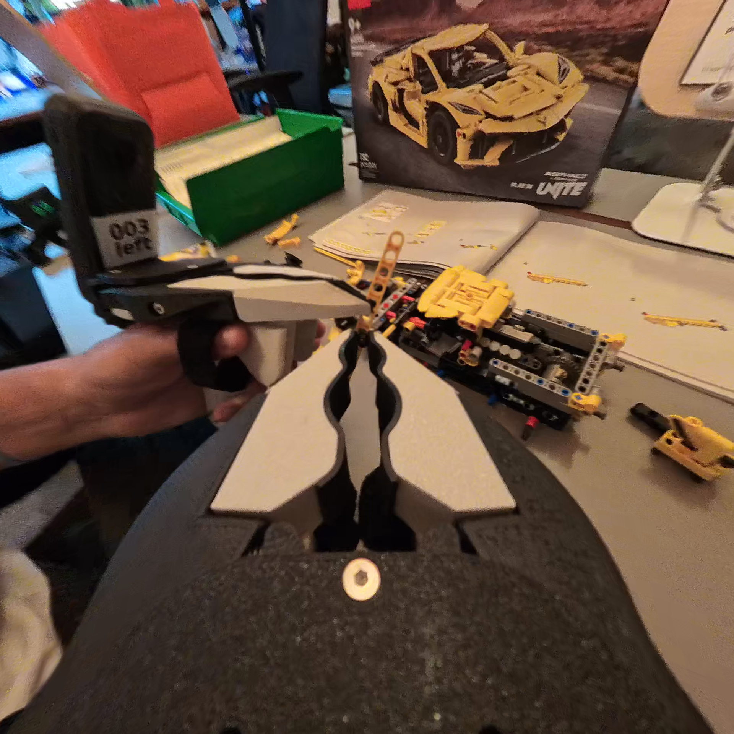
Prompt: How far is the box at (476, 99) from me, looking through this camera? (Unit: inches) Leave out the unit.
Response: 16.2

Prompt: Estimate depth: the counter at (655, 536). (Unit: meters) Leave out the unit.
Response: 0.184

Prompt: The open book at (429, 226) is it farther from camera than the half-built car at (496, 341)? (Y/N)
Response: Y.

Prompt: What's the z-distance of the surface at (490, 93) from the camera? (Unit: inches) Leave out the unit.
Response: 15.7

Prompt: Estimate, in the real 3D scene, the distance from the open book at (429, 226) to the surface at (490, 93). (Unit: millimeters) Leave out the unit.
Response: 176

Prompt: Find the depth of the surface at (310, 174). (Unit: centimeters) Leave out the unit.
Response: 52.1

